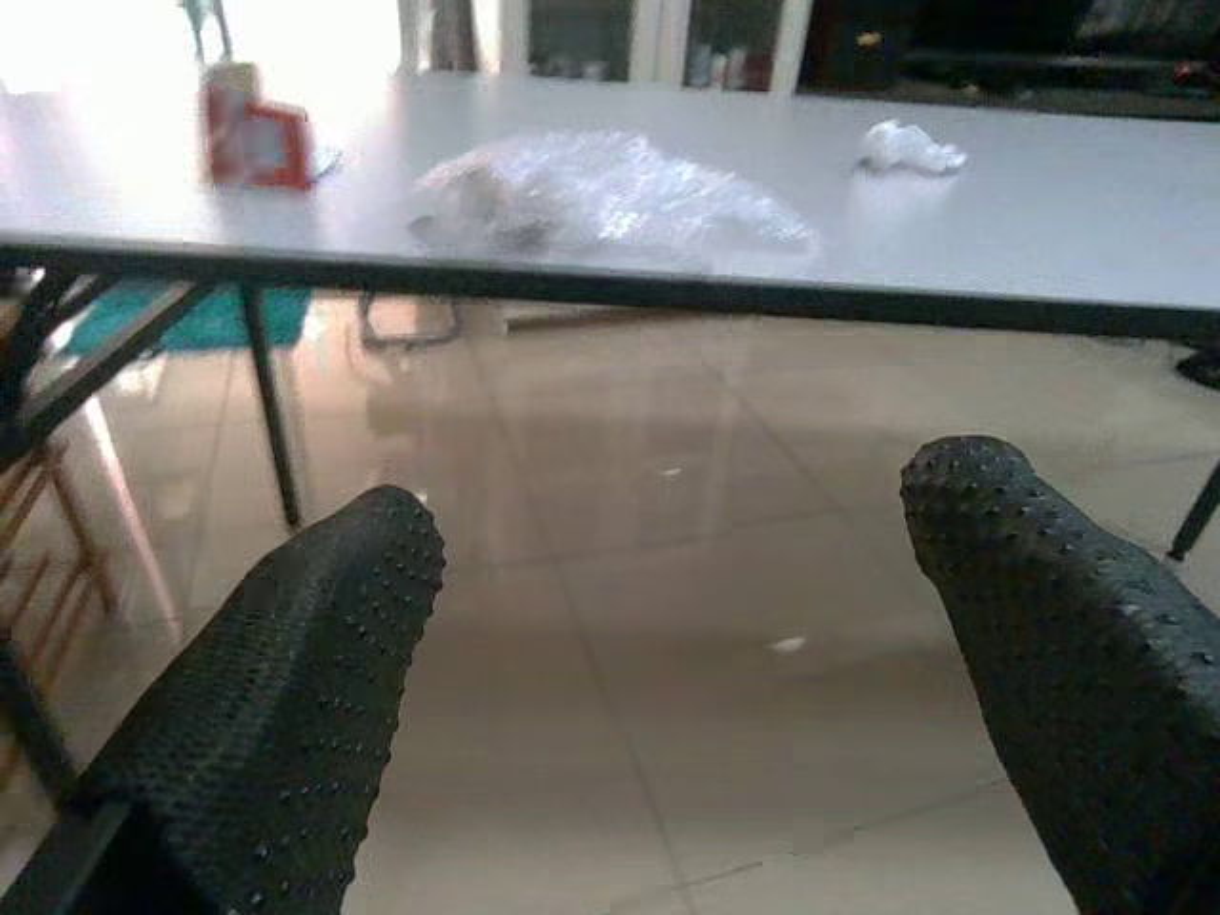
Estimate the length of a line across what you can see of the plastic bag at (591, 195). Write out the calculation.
Physical span ≈ 20.8 cm
Endpoints: (418, 183), (794, 210)
Apparent span = √((794 - 418)² + (210 - 183)²) = 377 px
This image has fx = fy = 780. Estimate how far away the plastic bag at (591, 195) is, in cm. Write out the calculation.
Depth = focal length × physical span / apparent span = 780 × 20.8 / 377 = 43.0 cm
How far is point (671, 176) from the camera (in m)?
0.430
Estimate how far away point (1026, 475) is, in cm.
8.8
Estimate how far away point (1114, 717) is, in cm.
6.2
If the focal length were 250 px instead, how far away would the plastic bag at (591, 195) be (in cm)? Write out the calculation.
Depth = focal length × physical span / apparent span = 250 × 20.8 / 377 = 13.8 cm
